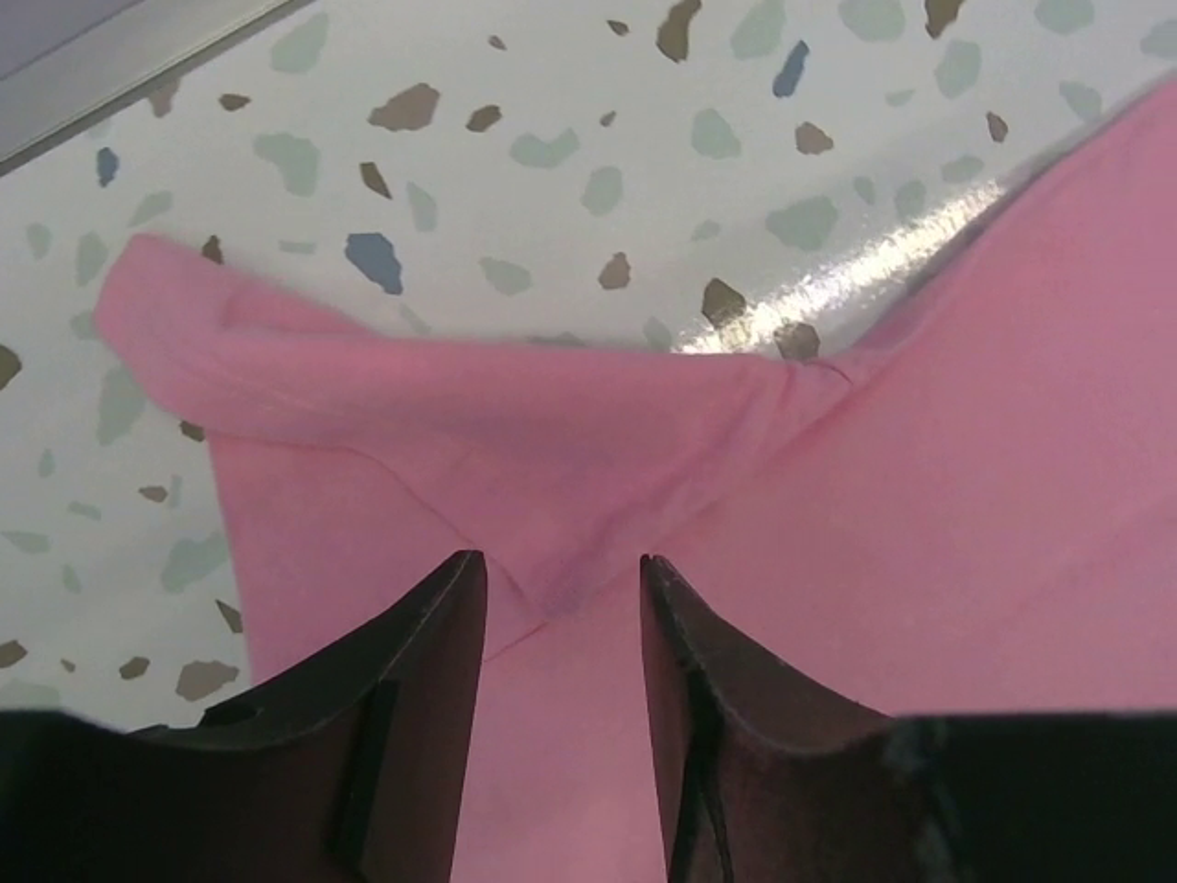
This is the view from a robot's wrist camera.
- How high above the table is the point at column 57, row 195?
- 0.0 inches
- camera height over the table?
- 8.3 inches
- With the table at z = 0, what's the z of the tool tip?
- 2.6 inches
